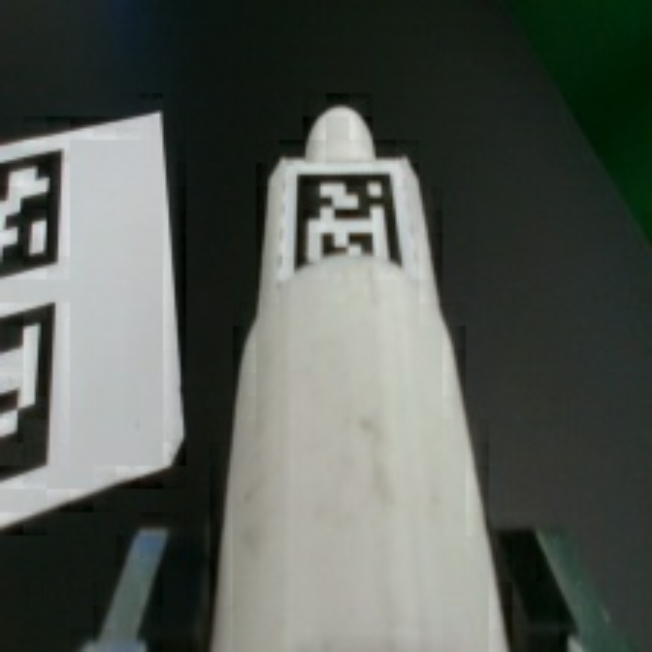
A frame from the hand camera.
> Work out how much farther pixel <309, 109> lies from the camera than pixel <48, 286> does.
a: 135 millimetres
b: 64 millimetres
b
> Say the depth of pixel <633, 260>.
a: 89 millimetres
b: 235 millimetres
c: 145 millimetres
b
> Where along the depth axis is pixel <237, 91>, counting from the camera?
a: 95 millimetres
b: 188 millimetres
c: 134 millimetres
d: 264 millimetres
d
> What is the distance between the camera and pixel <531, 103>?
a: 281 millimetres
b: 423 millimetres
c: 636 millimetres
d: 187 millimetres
a
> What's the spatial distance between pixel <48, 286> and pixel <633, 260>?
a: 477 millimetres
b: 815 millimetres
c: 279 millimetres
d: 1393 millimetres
c
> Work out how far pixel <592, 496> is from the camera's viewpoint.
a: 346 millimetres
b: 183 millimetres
b
